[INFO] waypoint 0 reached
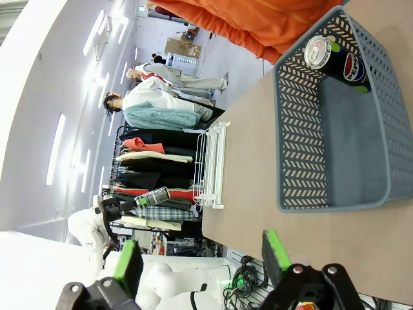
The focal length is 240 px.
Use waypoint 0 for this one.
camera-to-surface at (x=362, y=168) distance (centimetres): 38
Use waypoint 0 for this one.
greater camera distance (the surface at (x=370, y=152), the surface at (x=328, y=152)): surface at (x=328, y=152)
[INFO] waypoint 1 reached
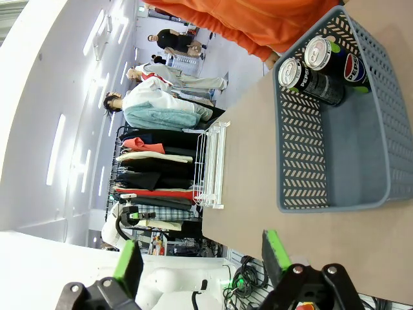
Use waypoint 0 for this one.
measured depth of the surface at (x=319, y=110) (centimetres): 51
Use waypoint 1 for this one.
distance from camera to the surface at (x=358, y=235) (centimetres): 39
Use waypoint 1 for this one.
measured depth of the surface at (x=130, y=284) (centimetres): 10
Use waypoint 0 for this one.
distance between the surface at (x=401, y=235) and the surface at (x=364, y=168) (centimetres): 15
